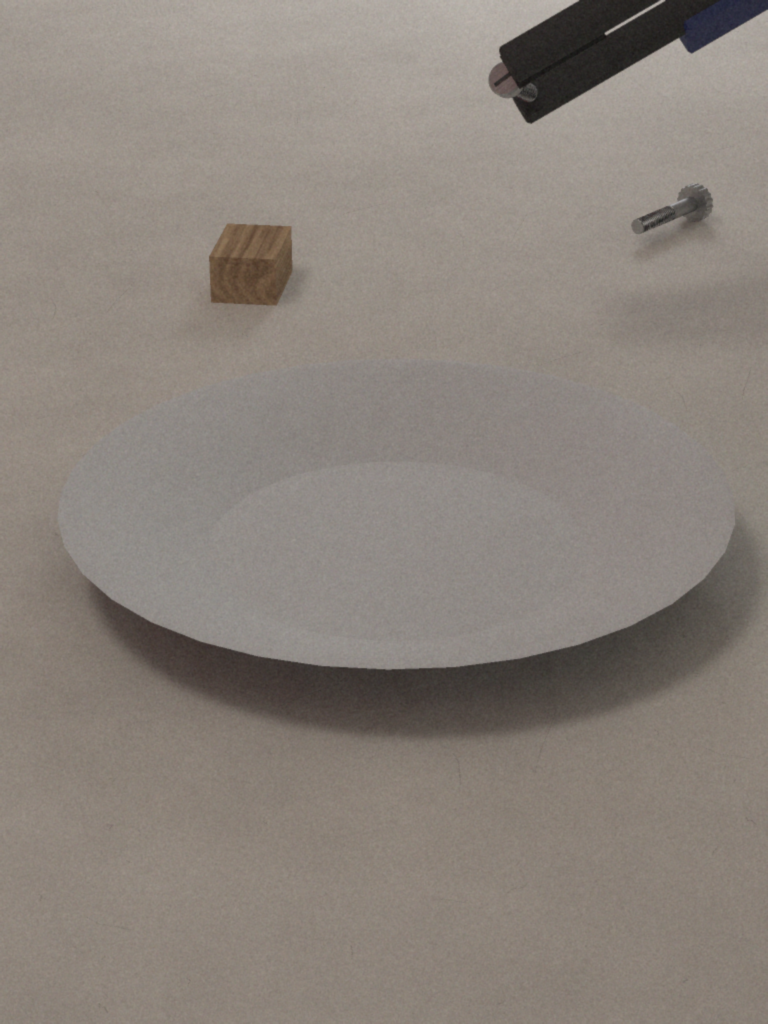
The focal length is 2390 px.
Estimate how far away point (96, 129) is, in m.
1.023
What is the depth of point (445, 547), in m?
0.677
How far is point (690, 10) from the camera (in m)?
0.789
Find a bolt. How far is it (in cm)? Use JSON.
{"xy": [508, 85], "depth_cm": 76.7}
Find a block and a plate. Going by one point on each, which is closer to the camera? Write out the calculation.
Block: pixel (251, 264), depth ≈ 84.1 cm
Plate: pixel (396, 513), depth ≈ 69.6 cm
Depths: 69.6 < 84.1
Closer to the camera: plate
